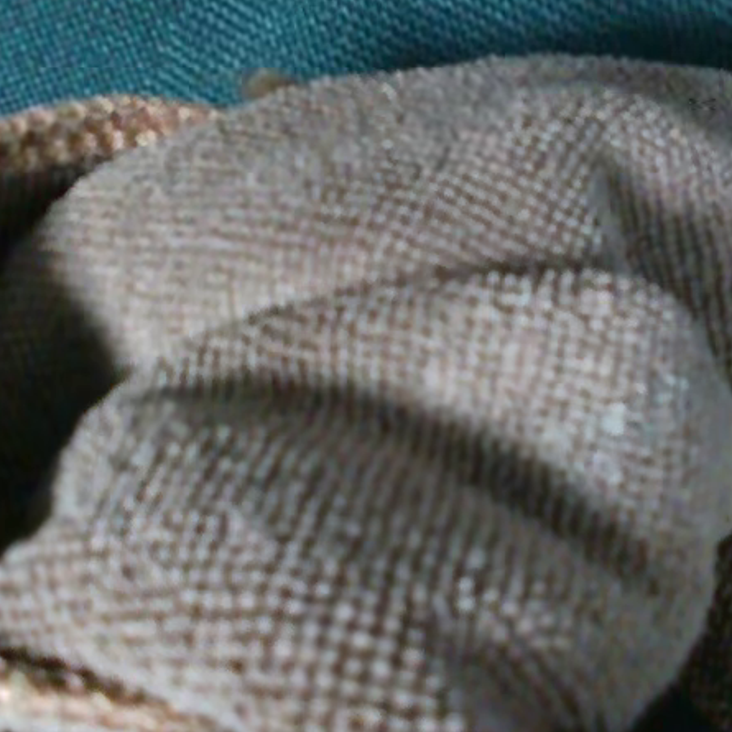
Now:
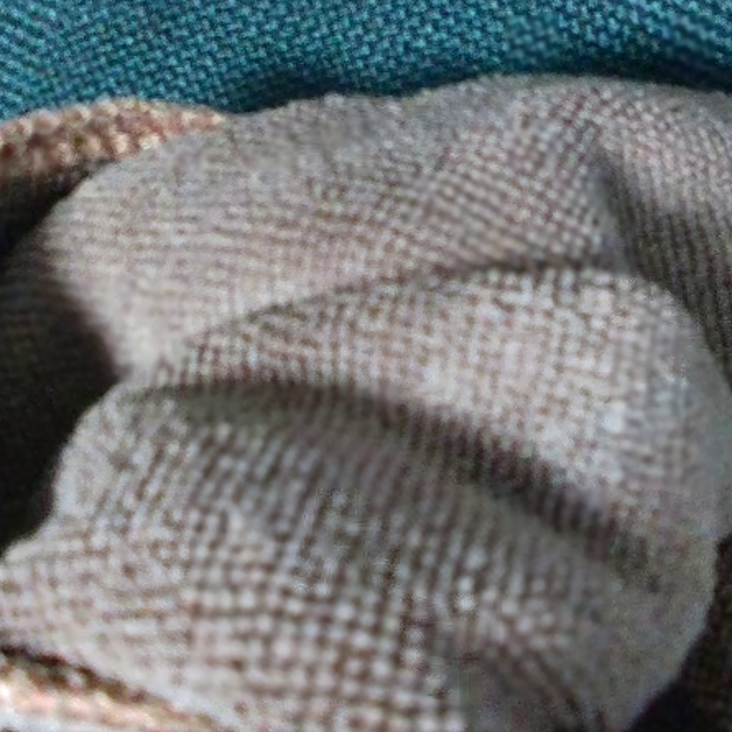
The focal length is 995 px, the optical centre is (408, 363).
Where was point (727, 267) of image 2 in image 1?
moved
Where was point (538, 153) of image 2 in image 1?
moved
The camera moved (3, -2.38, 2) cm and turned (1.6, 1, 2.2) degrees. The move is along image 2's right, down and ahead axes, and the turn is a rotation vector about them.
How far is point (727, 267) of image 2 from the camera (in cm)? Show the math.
Match in image 1: it moved, so can't triangulate
Depth by eye ≈ 9.2 cm
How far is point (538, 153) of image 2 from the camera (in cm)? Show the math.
Match in image 1: it moved, so can't triangulate
Depth by eye ≈ 8.9 cm
